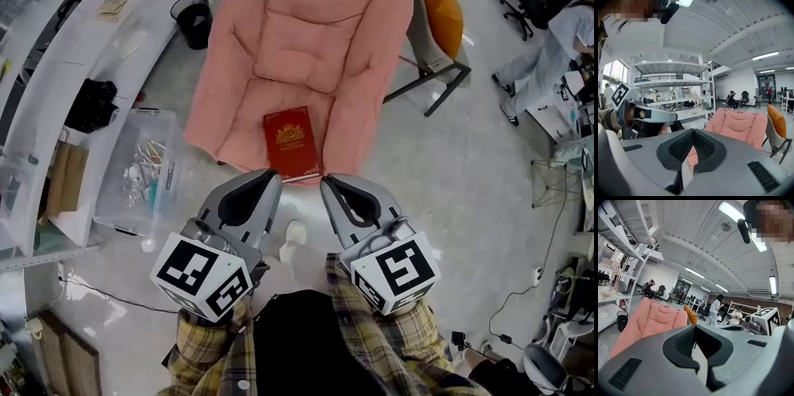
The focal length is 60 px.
Please determine how far apart the chair near [740, 126] and pixel [705, 118] are.
Answer:
Just about 1.59 meters.
What depth would a depth sensor at the camera report for the chair near [740, 126]?
Answer:
Estimated at 0.50 meters.
Give the depth of pixel [699, 81] relative to the camera.
Answer:
1.36 meters or so.
How distant is pixel [693, 114] from pixel [699, 81]?
Answer:
My estimate is 0.80 meters.
Which is farther away in this picture, pixel [705, 118] or pixel [731, 100]?
Answer:
Pixel [731, 100] is the farther one.
Taking 0.5 meters as the threshold, is pixel [693, 114] beyond it from the camera? (Y/N)
Answer:
Y
Give me the depth of pixel [684, 57].
Answer:
2.75 meters, roughly.
Is pixel [734, 132] nearer to the point the photo was taken from than pixel [747, 88]? (Y/N)
Answer:
Y
